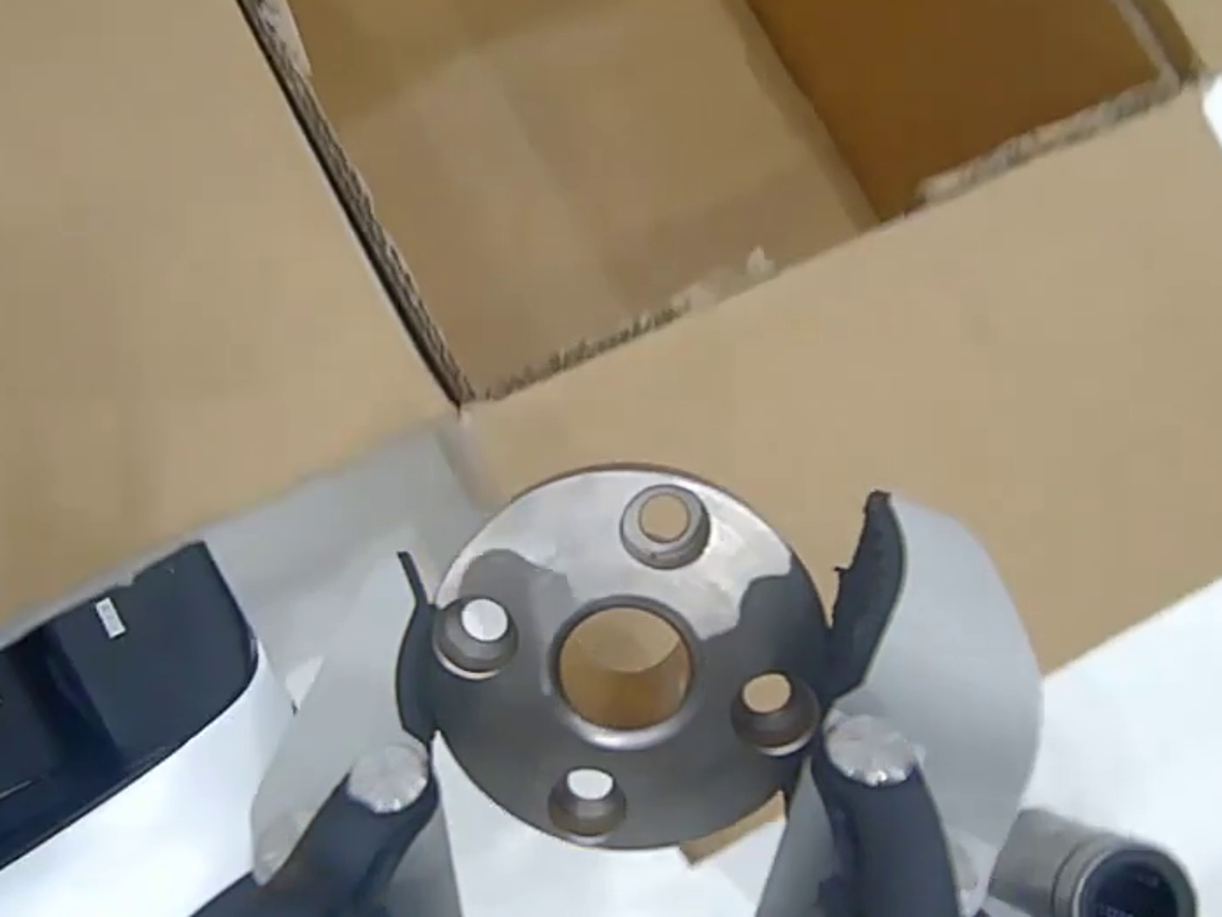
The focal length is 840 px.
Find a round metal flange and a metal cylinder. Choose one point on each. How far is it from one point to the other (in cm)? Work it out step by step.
Round metal flange: at (659, 580), depth ≈ 11.2 cm
Metal cylinder: at (1126, 896), depth ≈ 30.1 cm
Gap in the image plane ≈ 22.3 cm
Depth gap = 30.1 - 11.2 = 18.9 cm
Distance = sqrt(gap in the image plane^2 + depth gap^2) = sqrt(22.3^2 + 18.9^2) = 29.2 cm
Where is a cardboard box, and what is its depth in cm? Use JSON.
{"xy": [704, 72], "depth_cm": 38.6}
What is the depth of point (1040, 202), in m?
0.224
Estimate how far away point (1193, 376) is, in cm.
22.1
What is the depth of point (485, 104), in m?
0.375
